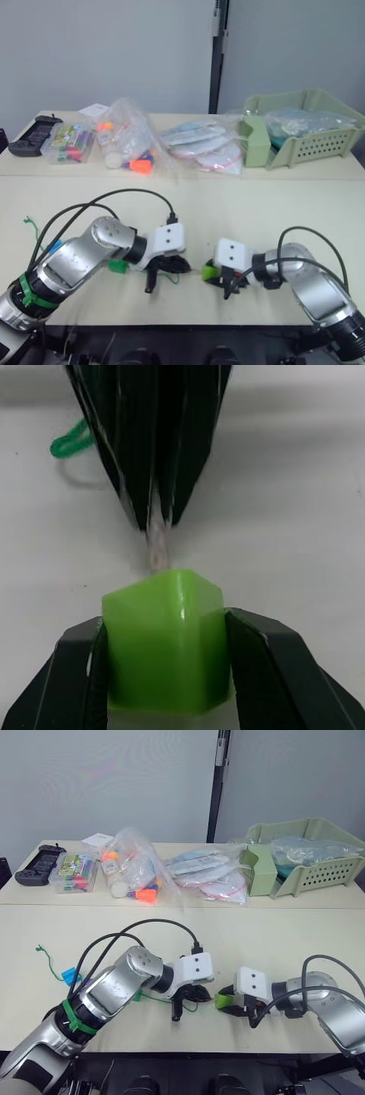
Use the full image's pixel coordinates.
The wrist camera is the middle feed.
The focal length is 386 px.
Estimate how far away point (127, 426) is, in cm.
7.9
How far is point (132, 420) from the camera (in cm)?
7.8
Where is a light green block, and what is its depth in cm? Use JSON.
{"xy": [163, 640], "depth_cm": 8.1}
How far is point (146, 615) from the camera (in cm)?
8.5
